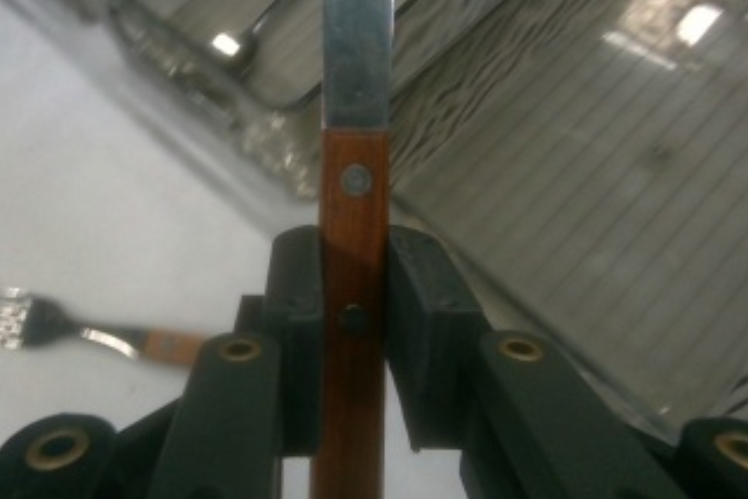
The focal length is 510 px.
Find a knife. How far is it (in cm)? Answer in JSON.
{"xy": [357, 235], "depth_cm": 8.8}
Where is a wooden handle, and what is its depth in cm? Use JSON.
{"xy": [345, 467], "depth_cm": 8.8}
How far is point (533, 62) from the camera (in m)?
0.253
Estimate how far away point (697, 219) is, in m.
0.218
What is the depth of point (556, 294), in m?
0.212
